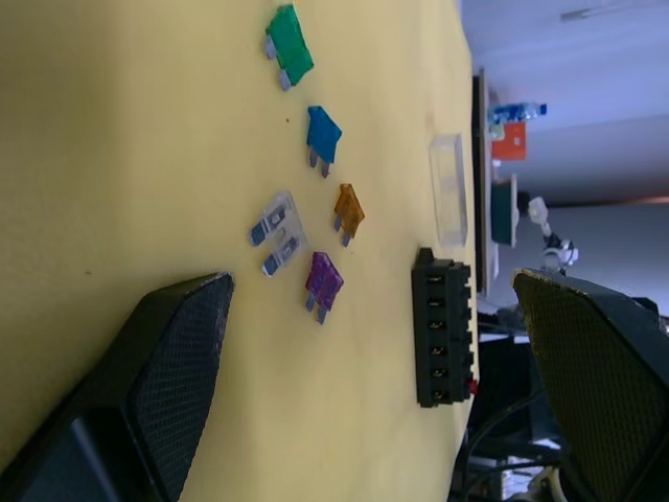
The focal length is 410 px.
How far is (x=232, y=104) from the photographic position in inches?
3.91

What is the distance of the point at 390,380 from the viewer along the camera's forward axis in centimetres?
21.7

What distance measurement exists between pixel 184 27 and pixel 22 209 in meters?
0.051

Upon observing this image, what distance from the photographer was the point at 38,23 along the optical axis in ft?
0.193

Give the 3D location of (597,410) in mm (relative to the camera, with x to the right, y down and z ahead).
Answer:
(44, 27, 68)

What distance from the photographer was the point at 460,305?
26.3cm

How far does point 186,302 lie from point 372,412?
143 millimetres

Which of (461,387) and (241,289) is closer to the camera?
(241,289)

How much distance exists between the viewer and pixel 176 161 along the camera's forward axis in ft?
0.271

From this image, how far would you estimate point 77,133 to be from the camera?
6.5 centimetres

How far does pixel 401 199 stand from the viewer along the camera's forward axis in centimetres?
24.8

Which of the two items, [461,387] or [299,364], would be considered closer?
[299,364]

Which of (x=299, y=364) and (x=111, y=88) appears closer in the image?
(x=111, y=88)

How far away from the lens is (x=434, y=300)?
0.265 m

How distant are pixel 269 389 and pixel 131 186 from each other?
0.214 feet

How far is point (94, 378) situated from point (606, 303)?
0.083 m

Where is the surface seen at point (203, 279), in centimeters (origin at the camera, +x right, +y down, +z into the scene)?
(-2.7, 0.6, 8.5)
